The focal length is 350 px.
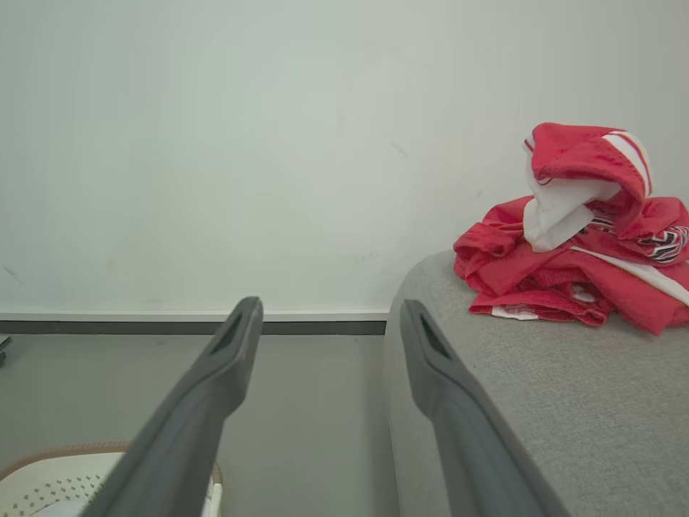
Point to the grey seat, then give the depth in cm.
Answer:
(595, 410), 23.2 cm

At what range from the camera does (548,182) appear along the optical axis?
0.287m

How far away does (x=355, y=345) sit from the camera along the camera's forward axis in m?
0.811

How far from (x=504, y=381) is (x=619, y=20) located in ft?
2.112

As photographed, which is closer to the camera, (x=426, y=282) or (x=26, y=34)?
(x=426, y=282)

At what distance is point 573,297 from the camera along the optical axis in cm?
31.8

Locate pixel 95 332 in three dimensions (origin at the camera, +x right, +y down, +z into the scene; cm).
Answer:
(-63.3, 18.7, 84.1)

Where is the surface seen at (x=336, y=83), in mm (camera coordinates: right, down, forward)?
(-16, -298, 615)

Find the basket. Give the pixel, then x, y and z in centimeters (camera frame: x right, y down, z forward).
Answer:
(27, 482), at (-40.2, 28.2, 38.6)

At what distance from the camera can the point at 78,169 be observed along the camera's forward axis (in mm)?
673

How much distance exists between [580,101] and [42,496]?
102.0cm

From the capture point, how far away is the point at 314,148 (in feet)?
2.165

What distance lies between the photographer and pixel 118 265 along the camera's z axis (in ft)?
2.510

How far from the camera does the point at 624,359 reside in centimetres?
26.3

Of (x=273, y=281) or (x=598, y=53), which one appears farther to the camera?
(x=273, y=281)

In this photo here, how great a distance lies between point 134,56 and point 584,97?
0.775m

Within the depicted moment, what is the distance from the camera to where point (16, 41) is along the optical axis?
0.577m

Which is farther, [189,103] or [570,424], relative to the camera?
[189,103]

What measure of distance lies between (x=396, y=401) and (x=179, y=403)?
39.6cm
